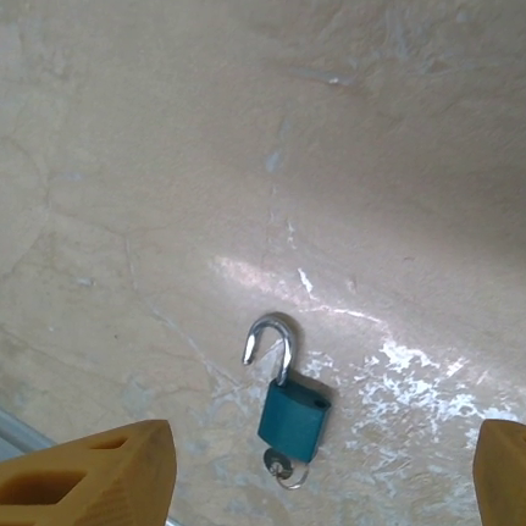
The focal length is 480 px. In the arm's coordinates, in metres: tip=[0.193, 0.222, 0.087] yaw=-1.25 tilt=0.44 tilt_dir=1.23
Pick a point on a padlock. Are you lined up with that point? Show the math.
Padlock: at (295, 409)
Going straight down, the gripper lands at: (406, 325)
Offset right in the picture ≈ -0.038 m
Offset up in the picture ≈ -0.034 m
Picture right, in the arm's axes = (cos(yaw), sin(yaw)) = (cos(-1.25), sin(-1.25)) = (0.315, -0.949)
Picture up, in the arm's axes = (-sin(yaw), cos(yaw)) = (0.949, 0.315)
Move = offset right * picture right + offset up * picture up = -0.038 * (0.315, -0.949) + (-0.034) * (0.949, 0.315) = (-0.044, 0.025) m
Goal = tip + move = (0.193, 0.222) + (-0.044, 0.025) = (0.149, 0.247) m
Length of the move = sqrt((-0.044)^2 + 0.025^2) = 0.051 m
Lined up (within 0.02 m)? 0.051 >= 0.02, so no
